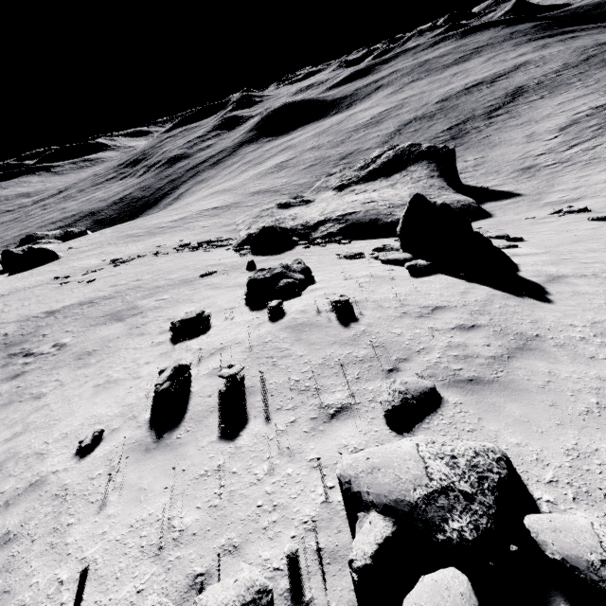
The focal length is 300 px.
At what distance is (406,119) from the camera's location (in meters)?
67.4

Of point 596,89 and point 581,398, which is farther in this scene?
point 596,89

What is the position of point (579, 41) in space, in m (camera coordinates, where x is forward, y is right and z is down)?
(73.44, 66.90, -63.45)

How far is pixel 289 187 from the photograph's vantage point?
5428cm

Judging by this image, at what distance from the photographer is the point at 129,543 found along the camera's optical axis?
3885 mm

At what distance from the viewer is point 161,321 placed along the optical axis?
12.4 meters

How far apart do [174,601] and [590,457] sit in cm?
516

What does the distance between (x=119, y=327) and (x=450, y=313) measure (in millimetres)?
12906

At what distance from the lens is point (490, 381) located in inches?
207

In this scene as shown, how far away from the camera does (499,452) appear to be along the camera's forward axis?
3756mm

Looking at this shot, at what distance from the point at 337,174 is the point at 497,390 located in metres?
42.4

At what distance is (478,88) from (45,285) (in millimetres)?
84066

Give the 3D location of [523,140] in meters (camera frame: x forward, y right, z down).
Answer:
(39.66, 28.81, -21.25)

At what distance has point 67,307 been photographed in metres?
18.2

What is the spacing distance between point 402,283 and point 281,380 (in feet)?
18.2

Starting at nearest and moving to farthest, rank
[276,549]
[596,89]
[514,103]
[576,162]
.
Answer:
[276,549] → [576,162] → [596,89] → [514,103]

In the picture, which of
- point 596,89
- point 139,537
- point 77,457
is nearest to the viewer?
point 139,537

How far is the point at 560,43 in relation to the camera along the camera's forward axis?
7844 centimetres

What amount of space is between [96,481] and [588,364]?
349 inches

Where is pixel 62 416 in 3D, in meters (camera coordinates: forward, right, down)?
(7.80, -6.18, 2.91)

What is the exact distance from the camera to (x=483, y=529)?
3.01 m

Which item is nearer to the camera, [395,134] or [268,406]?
[268,406]
